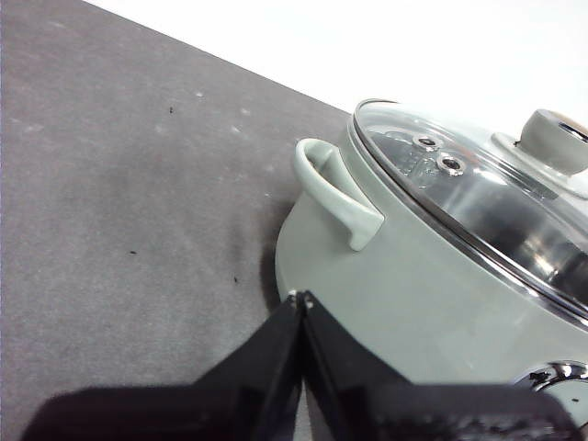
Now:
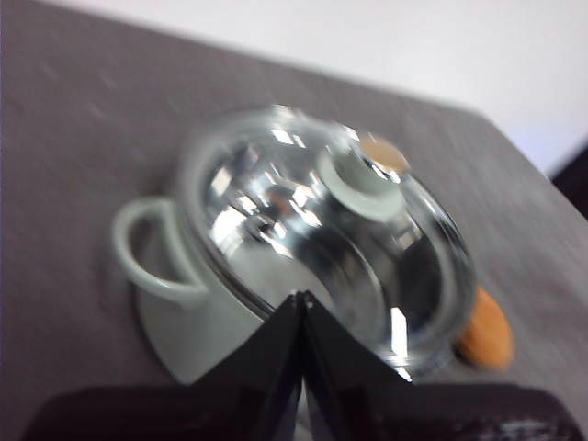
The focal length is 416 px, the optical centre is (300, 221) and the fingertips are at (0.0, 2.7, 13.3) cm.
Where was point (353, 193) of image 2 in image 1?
[538, 163]
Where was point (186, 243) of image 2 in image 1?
[357, 168]
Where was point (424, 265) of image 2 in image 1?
out of view
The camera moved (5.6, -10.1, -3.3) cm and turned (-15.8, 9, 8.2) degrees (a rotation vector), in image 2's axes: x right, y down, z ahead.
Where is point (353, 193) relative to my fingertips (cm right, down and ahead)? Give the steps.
Same point in image 1: (538, 163)
Lens distortion: small
Corrected for the turn = (538, 163) rotated by (15.8, -9, -8.2) degrees = (456, 17)
Disparity in y = 17 - 193 = -176 px
Pixels from centre = 17 - 221 = -204 px
Depth = (focal length * move down - pixels from centre * move ahead) / disparity = (416 * (-10.1) - (-204) * (-3.3)) / (-176) = (-4201.6 - 673.2) / (-176) = -4874.8 / (-176) = 27.7 cm
Right of the camera = (x - centre x) * depth / focal length = (353 - 300) * 27.7 / 416 = 3.5 cm
Down from the camera = (y - centre y) * depth / focal length = (193 - 221) * 27.7 / 416 = -1.9 cm
From the fingertips = (right, down, depth) - fingertips = (3.5, -1.9, 27.7) - (0.0, 2.7, 13.3) = (3.5, -4.6, 14.4) cm
Is that point where the fingertips would close? no
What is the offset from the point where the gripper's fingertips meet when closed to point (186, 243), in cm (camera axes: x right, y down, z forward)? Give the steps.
Same point in image 1: (357, 168)
Lens distortion: small
Corrected for the turn = (357, 168) rotated by (15.8, -9, -8.2) degrees = (276, 41)
Disparity in y = 41 - 243 = -202 px
Pixels from centre = 41 - 221 = -180 px
Depth = (focal length * move down - pixels from centre * move ahead) / disparity = (416 * (-10.1) - (-180) * (-3.3)) / (-202) = (-4201.6 - 594) / (-202) = -4795.6 / (-202) = 23.7 cm
Right of the camera = (x - centre x) * depth / focal length = (186 - 300) * 23.7 / 416 = -6.5 cm
Down from the camera = (y - centre y) * depth / focal length = (243 - 221) * 23.7 / 416 = 1.3 cm
From the fingertips = (right, down, depth) - fingertips = (-6.5, 1.3, 23.7) - (0.0, 2.7, 13.3) = (-6.5, -1.4, 10.4) cm
Is that point where the fingertips would close? no
